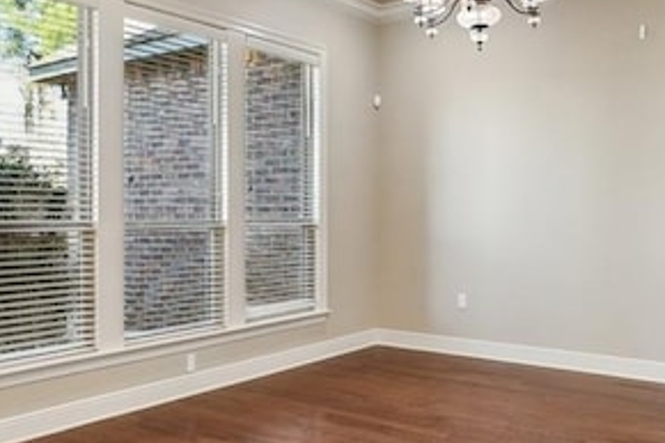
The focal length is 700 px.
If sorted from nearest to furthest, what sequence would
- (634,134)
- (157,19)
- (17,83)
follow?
1. (17,83)
2. (157,19)
3. (634,134)

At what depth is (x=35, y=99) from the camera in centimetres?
368

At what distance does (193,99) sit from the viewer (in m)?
4.64

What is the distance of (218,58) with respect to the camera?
15.8 ft

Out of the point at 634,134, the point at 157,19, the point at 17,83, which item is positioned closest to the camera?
the point at 17,83

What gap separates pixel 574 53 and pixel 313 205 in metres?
2.35

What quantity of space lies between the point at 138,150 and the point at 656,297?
12.4 ft

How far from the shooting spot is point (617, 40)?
530 centimetres

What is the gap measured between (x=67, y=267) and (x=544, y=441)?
2.78 m

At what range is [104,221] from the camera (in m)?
4.00

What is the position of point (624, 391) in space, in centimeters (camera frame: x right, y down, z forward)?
(196, 114, 489)

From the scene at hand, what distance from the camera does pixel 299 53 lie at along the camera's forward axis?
218 inches

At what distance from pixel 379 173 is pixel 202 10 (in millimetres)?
2456

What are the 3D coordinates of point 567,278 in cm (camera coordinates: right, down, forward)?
(180, 44, 552)

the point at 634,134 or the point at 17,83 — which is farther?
the point at 634,134

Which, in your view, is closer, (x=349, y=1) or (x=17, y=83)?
(x=17, y=83)

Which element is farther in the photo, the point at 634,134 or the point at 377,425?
the point at 634,134

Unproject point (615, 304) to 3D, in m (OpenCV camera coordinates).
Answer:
(2.09, 0.61, 5.34)

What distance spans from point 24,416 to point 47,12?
86.5 inches

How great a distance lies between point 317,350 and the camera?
18.9ft

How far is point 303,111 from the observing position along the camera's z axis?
224 inches

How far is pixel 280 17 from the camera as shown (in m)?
5.34

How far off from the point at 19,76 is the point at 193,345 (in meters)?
2.05
